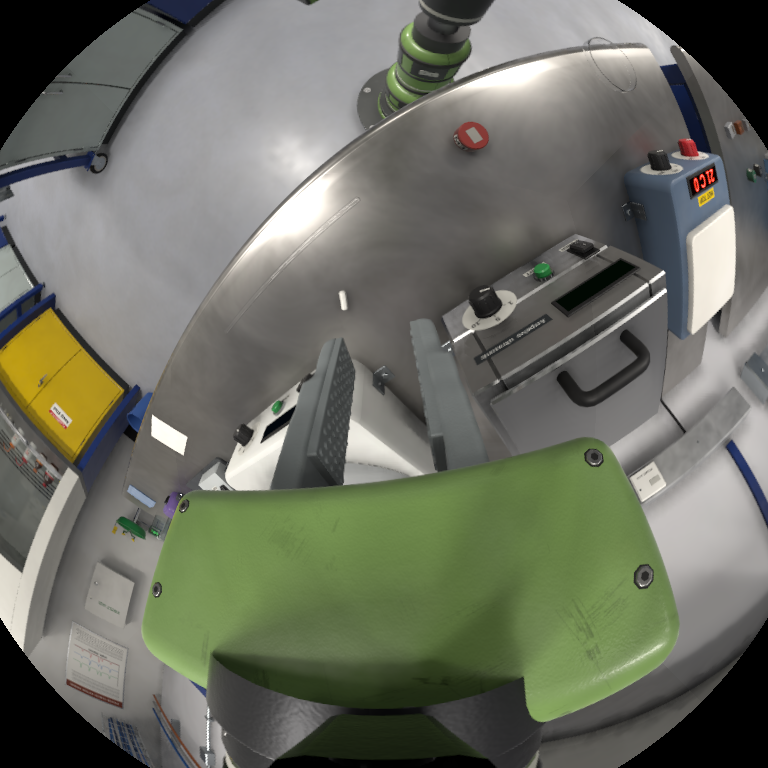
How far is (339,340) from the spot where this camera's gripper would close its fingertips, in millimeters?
27

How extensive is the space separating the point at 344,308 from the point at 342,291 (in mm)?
21

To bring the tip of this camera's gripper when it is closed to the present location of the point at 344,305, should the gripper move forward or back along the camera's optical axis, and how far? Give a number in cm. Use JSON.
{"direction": "forward", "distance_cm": 16.5}

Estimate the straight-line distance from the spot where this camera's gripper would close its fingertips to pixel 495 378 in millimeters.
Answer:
110

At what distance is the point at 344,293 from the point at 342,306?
1.7 centimetres

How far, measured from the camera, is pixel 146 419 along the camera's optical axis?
17.77 inches

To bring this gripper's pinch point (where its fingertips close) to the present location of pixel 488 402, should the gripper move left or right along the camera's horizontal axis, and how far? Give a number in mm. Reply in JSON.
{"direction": "right", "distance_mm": 89}

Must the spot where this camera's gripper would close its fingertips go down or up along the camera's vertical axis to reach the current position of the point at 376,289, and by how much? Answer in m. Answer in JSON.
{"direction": "up", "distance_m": 0.085}

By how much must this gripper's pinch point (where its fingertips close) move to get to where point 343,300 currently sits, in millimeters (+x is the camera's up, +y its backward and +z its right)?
(72, -161, -46)

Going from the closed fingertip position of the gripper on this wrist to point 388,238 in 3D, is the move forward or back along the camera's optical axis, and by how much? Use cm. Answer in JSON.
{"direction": "forward", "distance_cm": 12.2}

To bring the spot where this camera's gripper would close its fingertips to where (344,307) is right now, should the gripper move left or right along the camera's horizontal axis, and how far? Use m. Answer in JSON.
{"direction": "left", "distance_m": 0.045}

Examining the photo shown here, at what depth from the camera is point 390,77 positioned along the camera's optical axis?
415 millimetres

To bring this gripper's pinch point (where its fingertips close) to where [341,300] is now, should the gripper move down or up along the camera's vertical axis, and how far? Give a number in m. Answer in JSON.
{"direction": "up", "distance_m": 0.072}

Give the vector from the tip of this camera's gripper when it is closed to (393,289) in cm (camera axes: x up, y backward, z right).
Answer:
(8.5, -16.1, 1.3)

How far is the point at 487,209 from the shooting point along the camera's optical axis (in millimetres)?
241

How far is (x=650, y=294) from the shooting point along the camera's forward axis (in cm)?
14.3

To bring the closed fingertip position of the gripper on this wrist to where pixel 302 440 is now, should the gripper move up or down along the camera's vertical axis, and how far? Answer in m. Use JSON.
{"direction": "down", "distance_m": 0.043}

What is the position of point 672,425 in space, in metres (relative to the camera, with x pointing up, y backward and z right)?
(-0.101, -0.381, 0.699)

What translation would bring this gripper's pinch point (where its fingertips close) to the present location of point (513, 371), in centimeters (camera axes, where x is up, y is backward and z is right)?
(-1.6, -5.2, 10.3)
